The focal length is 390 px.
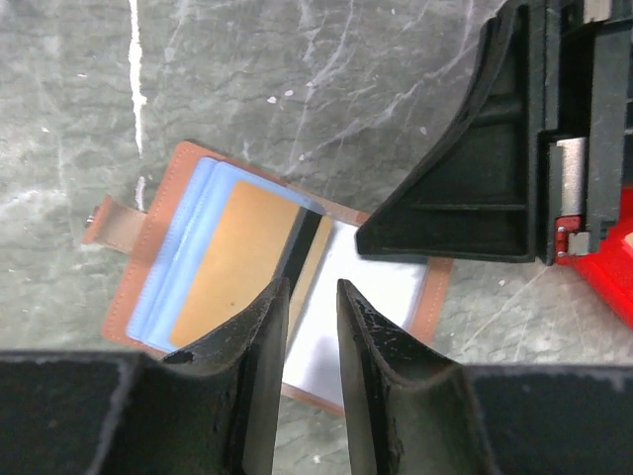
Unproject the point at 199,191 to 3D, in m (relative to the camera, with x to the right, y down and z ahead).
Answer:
(-0.060, -0.025, 0.200)

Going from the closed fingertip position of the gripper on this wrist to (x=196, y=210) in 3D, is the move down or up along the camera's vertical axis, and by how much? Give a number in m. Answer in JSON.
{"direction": "up", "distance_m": 0.034}

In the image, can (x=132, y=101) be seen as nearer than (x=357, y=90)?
Yes

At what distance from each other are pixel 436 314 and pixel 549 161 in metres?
0.118

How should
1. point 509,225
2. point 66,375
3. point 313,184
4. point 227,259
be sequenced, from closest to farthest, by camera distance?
point 66,375
point 509,225
point 227,259
point 313,184

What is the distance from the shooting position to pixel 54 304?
0.182 m

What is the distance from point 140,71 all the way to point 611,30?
0.199m

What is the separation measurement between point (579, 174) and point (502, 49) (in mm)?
53

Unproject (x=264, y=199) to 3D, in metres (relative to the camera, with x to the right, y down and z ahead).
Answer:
(-0.026, -0.021, 0.201)

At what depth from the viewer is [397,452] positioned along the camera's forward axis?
2.76 inches

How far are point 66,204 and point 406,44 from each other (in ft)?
0.689

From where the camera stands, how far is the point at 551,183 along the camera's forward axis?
0.143 metres

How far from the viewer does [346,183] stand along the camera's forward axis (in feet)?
0.729

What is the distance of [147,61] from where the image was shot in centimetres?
19.8

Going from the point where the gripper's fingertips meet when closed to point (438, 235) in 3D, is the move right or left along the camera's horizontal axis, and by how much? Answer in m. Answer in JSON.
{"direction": "right", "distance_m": 0.056}

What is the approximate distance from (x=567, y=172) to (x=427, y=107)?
0.380ft

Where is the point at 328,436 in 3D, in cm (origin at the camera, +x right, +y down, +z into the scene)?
(0.7, 10.8, 21.2)

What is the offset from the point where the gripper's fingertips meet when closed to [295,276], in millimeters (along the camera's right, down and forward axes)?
(-12, 0, 52)

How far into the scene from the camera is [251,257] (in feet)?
0.640

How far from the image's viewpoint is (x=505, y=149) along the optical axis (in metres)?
0.158

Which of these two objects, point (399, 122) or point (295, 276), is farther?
point (399, 122)

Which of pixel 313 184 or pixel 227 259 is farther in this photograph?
pixel 313 184

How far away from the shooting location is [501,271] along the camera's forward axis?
246 millimetres

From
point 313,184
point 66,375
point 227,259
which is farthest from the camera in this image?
point 313,184

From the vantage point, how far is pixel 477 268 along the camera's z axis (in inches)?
9.51

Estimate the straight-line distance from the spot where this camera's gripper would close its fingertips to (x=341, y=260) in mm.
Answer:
71
